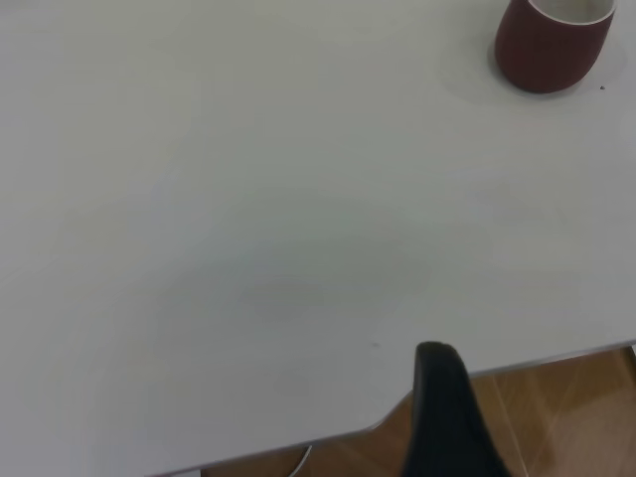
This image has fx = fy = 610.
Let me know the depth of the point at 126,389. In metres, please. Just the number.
0.471
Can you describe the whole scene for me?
A mostly bare, pale tabletop fills the view, with a dark red cup near the top right corner. Beyond the table's edge at the bottom, a brown wooden surface is visible below. A blurry dark gripper finger reaches in from the bottom of the picture.
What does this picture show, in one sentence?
It shows a pale, nearly empty table seen from above, with a dark reddish cup on it and a dark gripper finger poking into view.
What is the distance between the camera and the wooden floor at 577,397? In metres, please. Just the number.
1.336
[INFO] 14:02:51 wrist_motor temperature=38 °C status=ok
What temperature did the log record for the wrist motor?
38 °C
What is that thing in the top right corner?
A dark red cup.
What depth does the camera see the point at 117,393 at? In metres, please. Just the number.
0.470
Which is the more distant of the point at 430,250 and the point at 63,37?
point at 63,37
